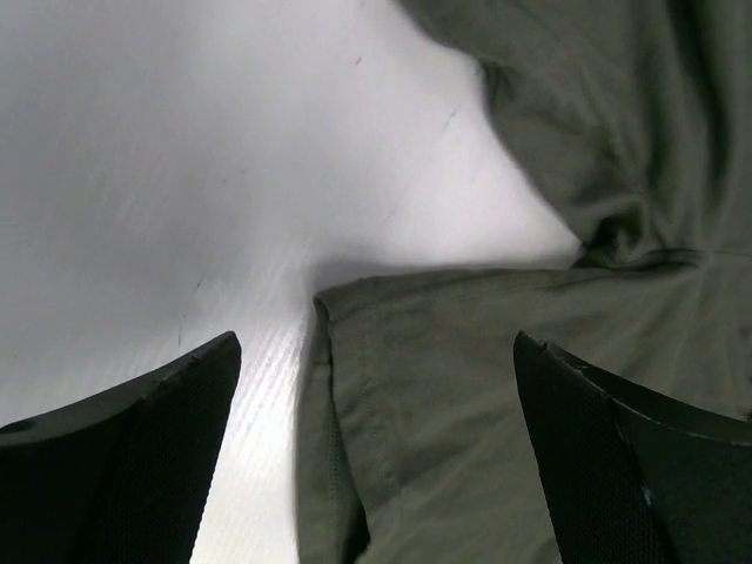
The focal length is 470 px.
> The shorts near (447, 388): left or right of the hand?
right
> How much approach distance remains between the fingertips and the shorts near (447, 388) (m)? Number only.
0.018
